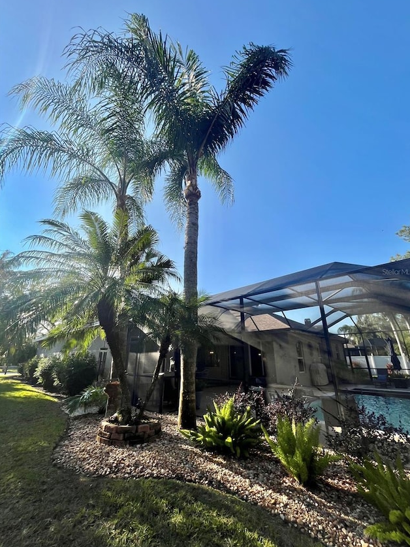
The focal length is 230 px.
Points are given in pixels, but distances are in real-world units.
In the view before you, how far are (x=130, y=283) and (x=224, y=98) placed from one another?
22.5 feet

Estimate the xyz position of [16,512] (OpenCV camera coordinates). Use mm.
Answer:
(-2421, 3069, 3021)

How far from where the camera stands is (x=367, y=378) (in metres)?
13.1

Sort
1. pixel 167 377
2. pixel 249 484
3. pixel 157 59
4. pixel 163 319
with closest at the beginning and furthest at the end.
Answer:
pixel 249 484
pixel 163 319
pixel 157 59
pixel 167 377

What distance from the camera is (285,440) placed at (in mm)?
4065

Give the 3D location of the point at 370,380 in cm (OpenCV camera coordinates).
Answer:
(902, 580, 1265)

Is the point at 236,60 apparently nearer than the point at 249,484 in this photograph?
No

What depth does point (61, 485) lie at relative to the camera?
3.64 meters

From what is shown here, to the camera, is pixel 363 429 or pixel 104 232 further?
pixel 104 232

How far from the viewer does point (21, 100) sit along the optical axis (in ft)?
26.5

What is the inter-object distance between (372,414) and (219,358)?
12.3 meters

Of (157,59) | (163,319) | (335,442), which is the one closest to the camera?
(335,442)

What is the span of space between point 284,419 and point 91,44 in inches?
430

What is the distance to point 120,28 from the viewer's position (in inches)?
272

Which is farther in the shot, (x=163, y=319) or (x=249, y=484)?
(x=163, y=319)

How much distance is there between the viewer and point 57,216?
392 inches

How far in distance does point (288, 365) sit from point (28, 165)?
52.4ft

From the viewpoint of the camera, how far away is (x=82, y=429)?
6.57 metres

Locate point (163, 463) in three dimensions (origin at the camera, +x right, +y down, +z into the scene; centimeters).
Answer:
(-77, 353, 435)

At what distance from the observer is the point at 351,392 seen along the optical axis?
6.10m

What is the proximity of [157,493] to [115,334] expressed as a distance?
3.68 m

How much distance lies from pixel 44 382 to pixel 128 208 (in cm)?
1185

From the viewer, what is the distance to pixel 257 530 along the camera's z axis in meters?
2.77
